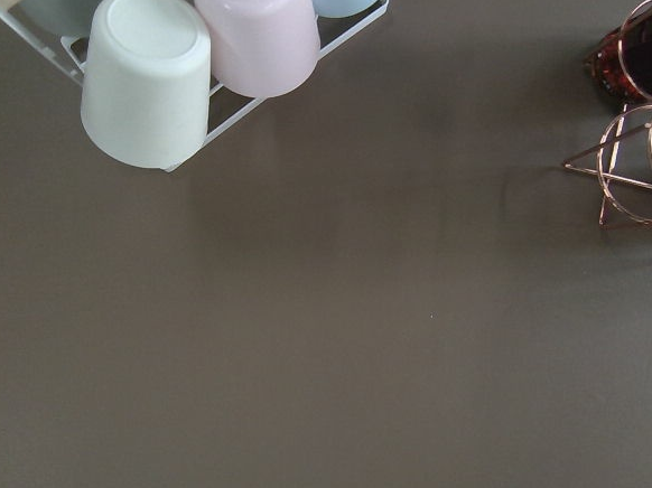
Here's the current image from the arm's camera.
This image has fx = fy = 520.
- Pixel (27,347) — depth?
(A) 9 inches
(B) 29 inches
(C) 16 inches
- (C)
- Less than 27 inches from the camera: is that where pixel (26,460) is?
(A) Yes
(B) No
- (A)
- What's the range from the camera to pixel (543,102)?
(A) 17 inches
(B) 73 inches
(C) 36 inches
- (A)
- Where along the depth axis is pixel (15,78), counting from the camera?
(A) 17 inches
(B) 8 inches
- (A)
